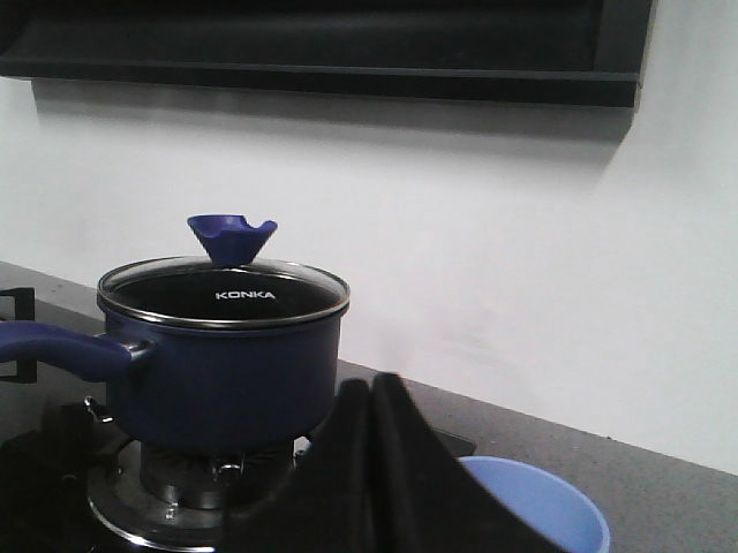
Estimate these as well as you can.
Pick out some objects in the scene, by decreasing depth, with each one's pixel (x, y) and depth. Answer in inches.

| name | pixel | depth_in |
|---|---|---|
| black shelf | [585, 52] | 18.4 |
| blue cooking pot | [228, 350] | 13.0 |

